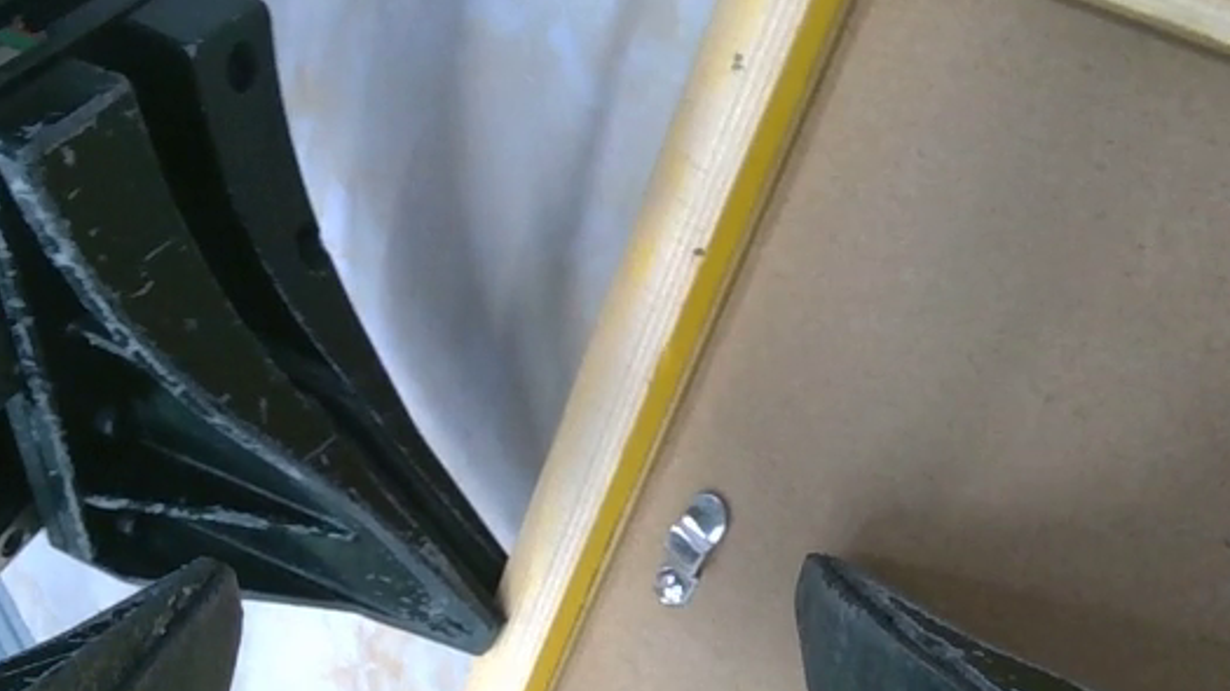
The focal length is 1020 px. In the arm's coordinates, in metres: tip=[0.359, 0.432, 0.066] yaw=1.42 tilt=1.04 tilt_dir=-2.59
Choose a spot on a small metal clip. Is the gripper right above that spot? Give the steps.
Small metal clip: at (699, 530)
Where the gripper would land: (679, 537)
Error right in the image ~ 0.004 m
Error up in the image ~ 0.002 m
Image right, in the arm's axes = (cos(yaw), sin(yaw)) = (cos(1.42), sin(1.42)) = (0.150, 0.989)
Image up, in the arm's axes = (-sin(yaw), cos(yaw)) = (-0.989, 0.150)
Move = error right * image right + error up * image up = 0.004 * (0.150, 0.989) + 0.002 * (-0.989, 0.150) = (-0.001, 0.004) m
Target = tip + move = (0.359, 0.432) + (-0.001, 0.004) = (0.358, 0.436) m
Distance to move = sqrt((-0.001)**2 + 0.004**2) = 0.004 m
Lined up (within 0.02 m)? 0.004 < 0.02, so yes
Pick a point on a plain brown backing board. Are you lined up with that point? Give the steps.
Plain brown backing board: at (1111, 382)
Where the gripper would land: (679, 537)
Error right in the image ~ 0.065 m
Error up in the image ~ 0.031 m
Image right, in the arm's axes = (cos(yaw), sin(yaw)) = (cos(1.42), sin(1.42)) = (0.150, 0.989)
Image up, in the arm's axes = (-sin(yaw), cos(yaw)) = (-0.989, 0.150)
Move = error right * image right + error up * image up = 0.065 * (0.150, 0.989) + 0.031 * (-0.989, 0.150) = (-0.021, 0.069) m
Target = tip + move = (0.359, 0.432) + (-0.021, 0.069) = (0.338, 0.501) m
Distance to move = sqrt((-0.021)**2 + 0.069**2) = 0.072 m
Lined up (within 0.02 m)? 0.072 >= 0.02, so no
